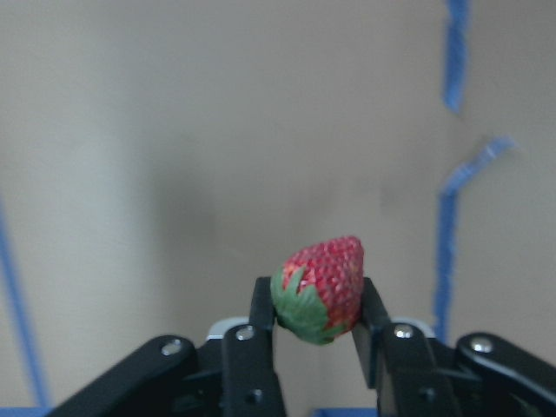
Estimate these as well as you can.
**Question:** Give me the width of the strawberry, please.
A) 12 cm B) 3 cm C) 6 cm D) 25 cm
**Answer:** B) 3 cm

**Question:** Could you estimate how far the strawberry is from the camera?
A) 23 cm B) 13 cm
**Answer:** B) 13 cm

